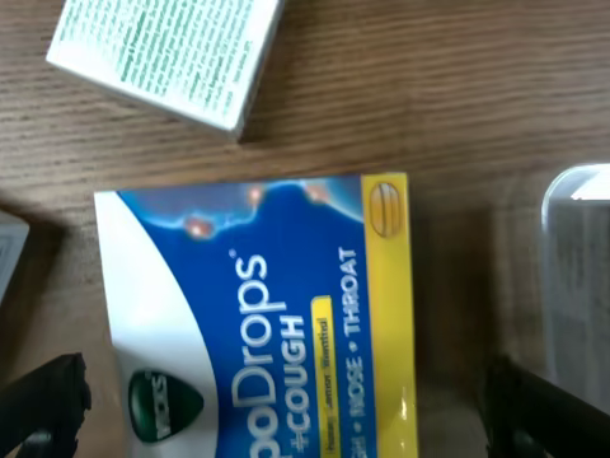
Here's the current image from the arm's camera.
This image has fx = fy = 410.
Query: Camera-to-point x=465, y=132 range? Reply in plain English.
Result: That's 138 millimetres.
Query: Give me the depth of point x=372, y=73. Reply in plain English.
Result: About 134 millimetres.
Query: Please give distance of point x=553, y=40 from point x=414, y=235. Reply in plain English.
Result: 80 millimetres or so.
